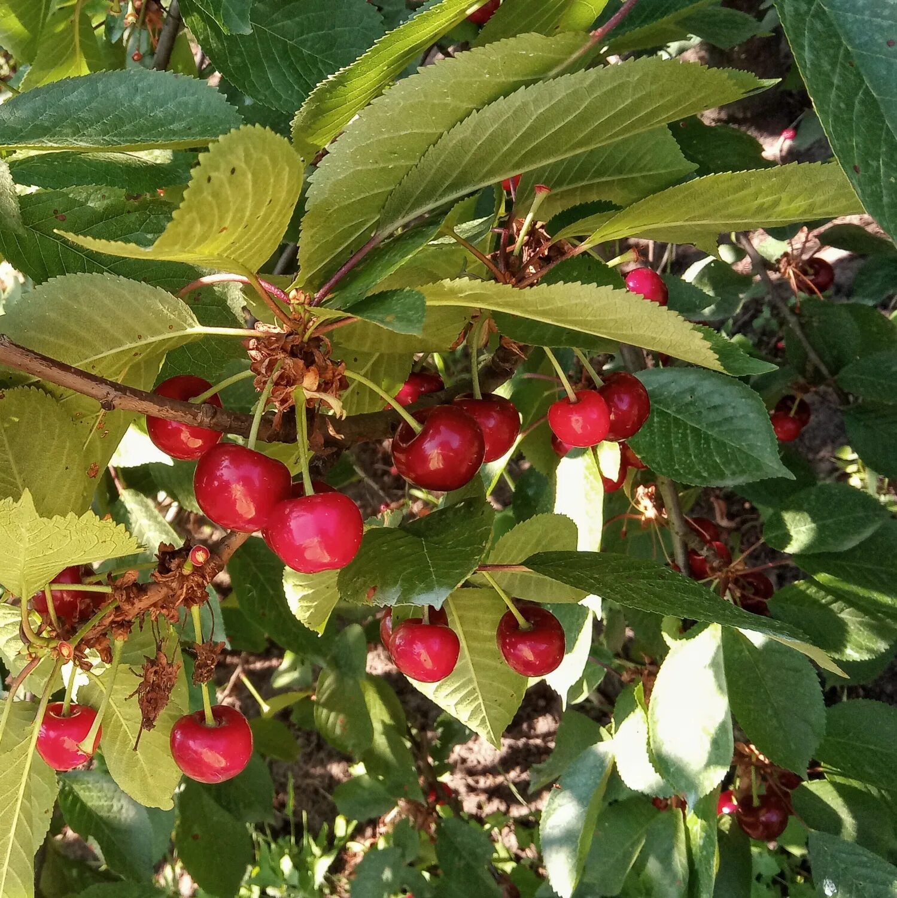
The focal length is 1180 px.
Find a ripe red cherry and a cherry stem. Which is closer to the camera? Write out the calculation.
Ripe red cherry: at (315, 531), depth ≈ 23.7 cm
Cherry stem: at (105, 698), depth ≈ 26.7 cm
Compare the depths: 23.7 < 26.7
Closer to the camera: ripe red cherry
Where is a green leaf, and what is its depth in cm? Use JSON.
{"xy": [583, 314], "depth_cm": 22.4}
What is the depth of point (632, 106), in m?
0.23
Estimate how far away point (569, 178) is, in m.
0.28
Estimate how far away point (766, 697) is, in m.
0.38
